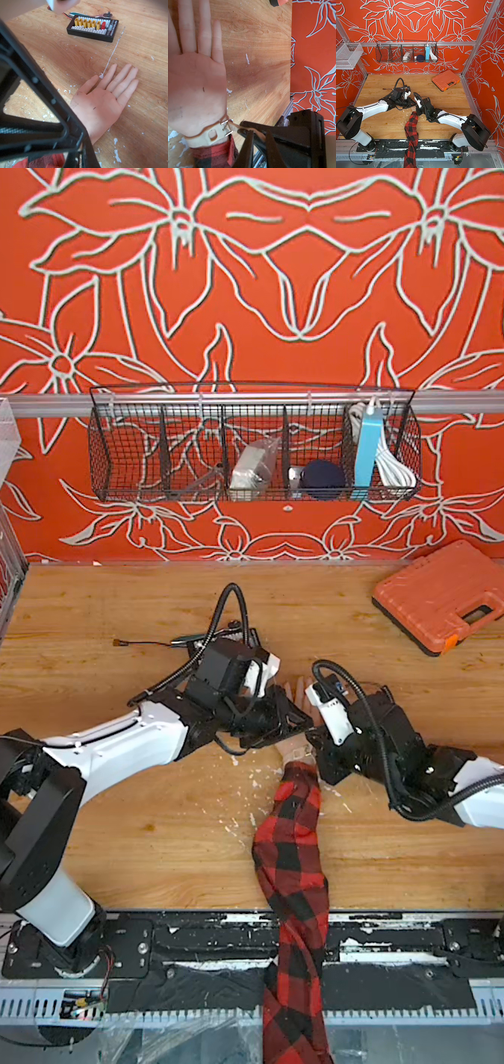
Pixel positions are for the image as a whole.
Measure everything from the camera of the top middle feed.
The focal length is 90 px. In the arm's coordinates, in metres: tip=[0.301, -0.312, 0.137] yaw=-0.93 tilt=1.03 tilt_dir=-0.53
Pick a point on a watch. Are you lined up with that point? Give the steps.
Watch: pixel (210, 136)
Where the gripper would land, going straight down: (200, 108)
Gap right in the picture ≈ -0.006 m (as if seen from straight overhead; perspective puts the point's pixel right of the landing spot)
Gap up in the picture ≈ -0.029 m
Picture right, in the arm's axes = (cos(yaw), sin(yaw)) = (cos(-0.93), sin(-0.93)) = (0.598, -0.802)
Picture up, in the arm's axes = (-sin(yaw), cos(yaw)) = (0.802, 0.598)
Move = gap right · picture right + gap up · picture up = -0.006 · (0.598, -0.802) + (-0.029) · (0.802, 0.598) = (-0.027, -0.013) m
New position = tip + move = (0.301, -0.312) + (-0.027, -0.013) = (0.274, -0.325) m
Distance to move = √((-0.027)² + (-0.013)²) = 0.030 m
Lined up (within 0.02 m)? 0.030 ≥ 0.02, so no
